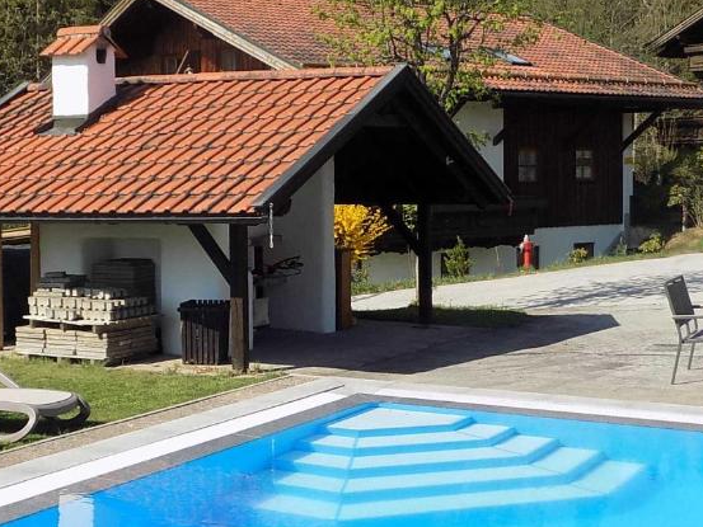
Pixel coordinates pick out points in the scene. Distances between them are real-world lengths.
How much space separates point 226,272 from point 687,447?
19.4 feet

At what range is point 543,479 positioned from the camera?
10590mm

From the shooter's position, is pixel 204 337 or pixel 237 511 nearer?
pixel 237 511

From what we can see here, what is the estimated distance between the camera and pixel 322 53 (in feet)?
94.4

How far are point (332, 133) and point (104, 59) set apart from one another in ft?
16.2

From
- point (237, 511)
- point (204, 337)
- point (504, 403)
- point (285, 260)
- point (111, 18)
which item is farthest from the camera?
point (111, 18)

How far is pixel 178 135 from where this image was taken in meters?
16.4

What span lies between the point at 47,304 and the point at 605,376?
23.6 feet

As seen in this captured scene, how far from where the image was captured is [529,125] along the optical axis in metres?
32.7

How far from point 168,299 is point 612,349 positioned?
6025 mm

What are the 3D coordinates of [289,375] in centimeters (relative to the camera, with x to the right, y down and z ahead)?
(-75, 134, 1451)

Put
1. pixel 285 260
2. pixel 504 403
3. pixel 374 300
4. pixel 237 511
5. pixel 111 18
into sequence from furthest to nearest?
pixel 111 18, pixel 374 300, pixel 285 260, pixel 504 403, pixel 237 511

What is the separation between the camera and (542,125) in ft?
109

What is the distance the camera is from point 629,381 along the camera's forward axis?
14.0 m

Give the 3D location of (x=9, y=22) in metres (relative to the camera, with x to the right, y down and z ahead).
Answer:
(-10.25, -7.23, 35.16)

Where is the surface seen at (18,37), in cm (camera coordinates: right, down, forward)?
(-1133, -768, 3994)

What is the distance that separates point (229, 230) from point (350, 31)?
11506mm

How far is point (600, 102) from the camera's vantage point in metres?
33.3

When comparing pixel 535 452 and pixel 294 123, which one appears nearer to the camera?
pixel 535 452

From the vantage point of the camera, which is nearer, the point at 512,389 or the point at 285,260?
the point at 512,389

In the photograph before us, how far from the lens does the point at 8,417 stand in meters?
12.5

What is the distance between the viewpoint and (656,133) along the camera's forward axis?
44.0 m

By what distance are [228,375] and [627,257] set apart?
19.6 meters
